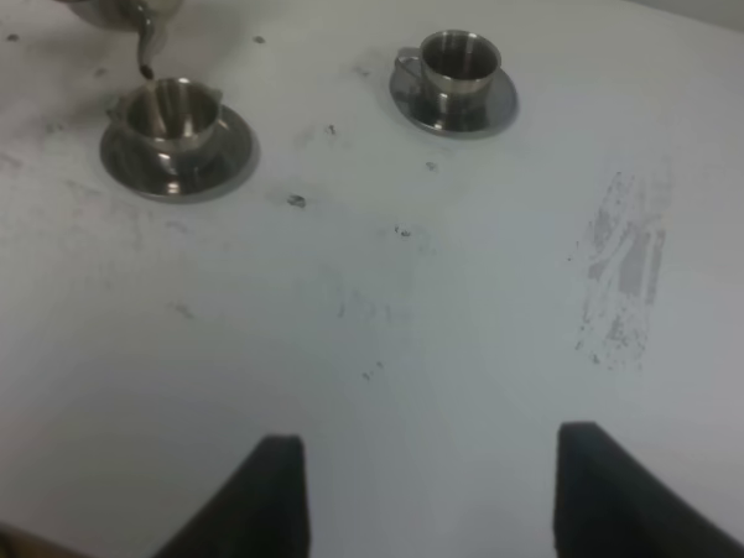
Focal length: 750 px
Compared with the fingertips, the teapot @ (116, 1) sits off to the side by 152 mm to the left.
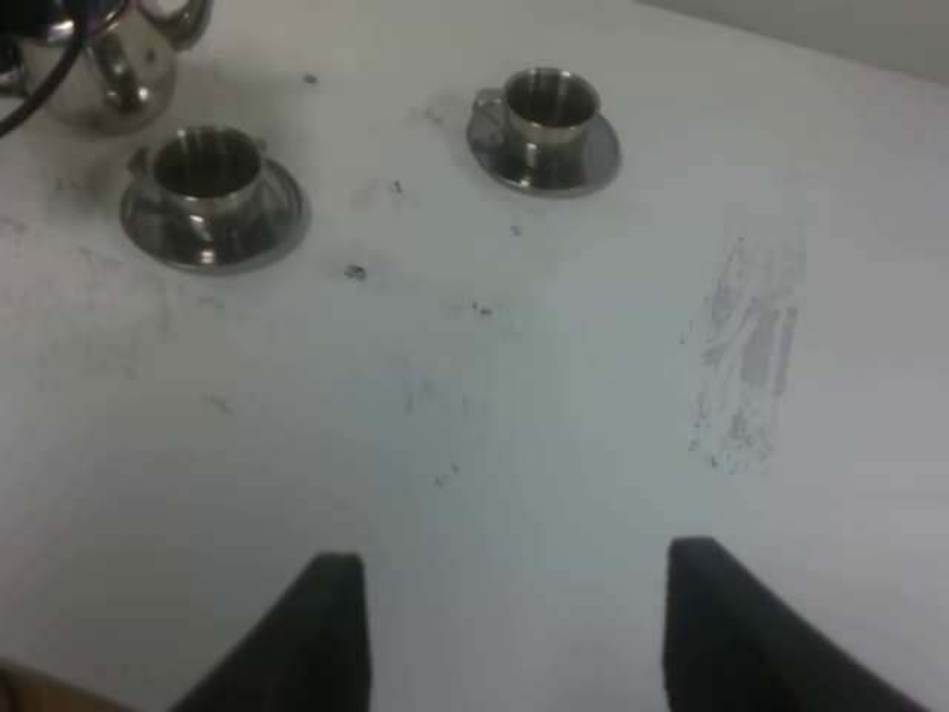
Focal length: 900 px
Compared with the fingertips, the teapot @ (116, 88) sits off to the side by 173 mm to the left.
